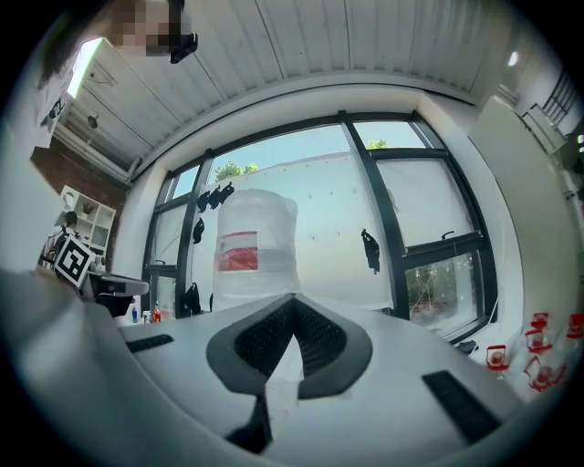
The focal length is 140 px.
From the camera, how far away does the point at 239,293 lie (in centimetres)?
30.4

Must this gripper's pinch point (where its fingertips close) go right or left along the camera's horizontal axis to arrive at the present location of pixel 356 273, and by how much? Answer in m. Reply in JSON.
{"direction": "right", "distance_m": 0.402}

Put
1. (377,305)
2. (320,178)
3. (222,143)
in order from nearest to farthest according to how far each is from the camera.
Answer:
(377,305), (320,178), (222,143)

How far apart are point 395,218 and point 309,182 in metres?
0.697

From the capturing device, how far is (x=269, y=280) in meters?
0.319

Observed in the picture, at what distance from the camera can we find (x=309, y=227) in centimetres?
98.1

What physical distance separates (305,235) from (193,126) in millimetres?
1932

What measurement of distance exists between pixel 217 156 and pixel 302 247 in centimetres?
170.6

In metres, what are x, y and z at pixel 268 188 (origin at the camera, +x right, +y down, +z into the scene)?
(-0.226, -0.353, 1.189)

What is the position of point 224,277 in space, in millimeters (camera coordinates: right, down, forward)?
(-187, 133, 332)

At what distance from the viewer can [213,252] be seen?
1.122 meters

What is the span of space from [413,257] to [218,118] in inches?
90.65

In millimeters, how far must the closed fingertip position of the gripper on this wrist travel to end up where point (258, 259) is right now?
241

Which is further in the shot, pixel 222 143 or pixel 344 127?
pixel 222 143

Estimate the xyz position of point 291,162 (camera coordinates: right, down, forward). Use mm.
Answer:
(-24, -614, 1226)

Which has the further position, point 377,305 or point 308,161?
point 308,161

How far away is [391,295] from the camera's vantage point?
688mm

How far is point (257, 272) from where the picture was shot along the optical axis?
0.319 m

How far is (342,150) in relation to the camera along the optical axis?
115.9cm

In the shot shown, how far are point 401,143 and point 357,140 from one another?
51.9 centimetres

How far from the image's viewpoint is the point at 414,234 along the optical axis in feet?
2.437

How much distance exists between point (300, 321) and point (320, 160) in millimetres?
1286

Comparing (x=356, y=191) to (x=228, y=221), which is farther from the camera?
(x=356, y=191)

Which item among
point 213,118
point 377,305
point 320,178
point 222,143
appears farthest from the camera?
point 222,143

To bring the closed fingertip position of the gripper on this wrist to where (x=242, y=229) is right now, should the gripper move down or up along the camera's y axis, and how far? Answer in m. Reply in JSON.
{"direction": "up", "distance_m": 0.049}

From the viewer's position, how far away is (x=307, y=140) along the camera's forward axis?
131.0cm

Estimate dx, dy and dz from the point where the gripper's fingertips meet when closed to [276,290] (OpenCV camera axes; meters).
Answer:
(-0.037, 0.100, 0.210)
